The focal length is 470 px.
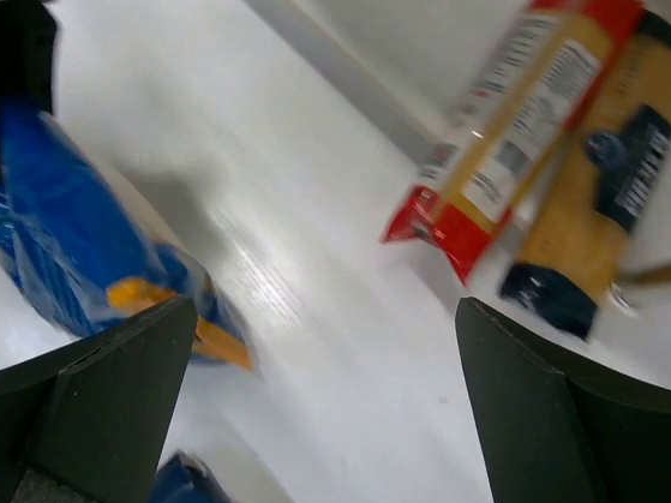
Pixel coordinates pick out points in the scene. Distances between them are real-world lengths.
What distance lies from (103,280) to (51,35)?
0.14 meters

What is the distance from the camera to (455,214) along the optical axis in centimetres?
33.2

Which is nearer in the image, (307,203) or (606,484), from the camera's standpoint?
(606,484)

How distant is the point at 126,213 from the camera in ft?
0.72

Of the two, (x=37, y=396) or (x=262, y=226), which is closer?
(x=37, y=396)

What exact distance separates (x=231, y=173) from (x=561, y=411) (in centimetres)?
39.4

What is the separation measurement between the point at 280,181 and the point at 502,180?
7.77 inches

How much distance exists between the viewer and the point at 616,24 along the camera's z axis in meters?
0.37

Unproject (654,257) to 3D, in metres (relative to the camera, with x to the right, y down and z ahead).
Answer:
(0.262, 0.005, 0.379)

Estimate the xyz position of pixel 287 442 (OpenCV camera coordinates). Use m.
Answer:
(-0.039, 0.155, 0.383)

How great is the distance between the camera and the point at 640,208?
13.66 inches

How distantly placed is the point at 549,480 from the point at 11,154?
26.1 centimetres

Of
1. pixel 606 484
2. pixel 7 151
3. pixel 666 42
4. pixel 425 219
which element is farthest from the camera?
pixel 666 42

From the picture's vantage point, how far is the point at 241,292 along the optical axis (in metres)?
0.41

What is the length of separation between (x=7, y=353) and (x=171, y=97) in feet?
0.86

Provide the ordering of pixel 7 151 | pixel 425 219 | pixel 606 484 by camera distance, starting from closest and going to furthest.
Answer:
1. pixel 606 484
2. pixel 7 151
3. pixel 425 219

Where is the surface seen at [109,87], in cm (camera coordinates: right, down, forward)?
(-21.6, -15.7, 44.8)

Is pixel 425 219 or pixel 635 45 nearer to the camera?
pixel 425 219

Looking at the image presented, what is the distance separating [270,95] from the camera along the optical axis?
1.496ft

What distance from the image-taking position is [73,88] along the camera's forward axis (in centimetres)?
44.6

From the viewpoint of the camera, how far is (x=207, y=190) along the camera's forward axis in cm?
43.0

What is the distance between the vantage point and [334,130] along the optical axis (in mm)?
451

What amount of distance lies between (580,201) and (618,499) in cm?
31.9
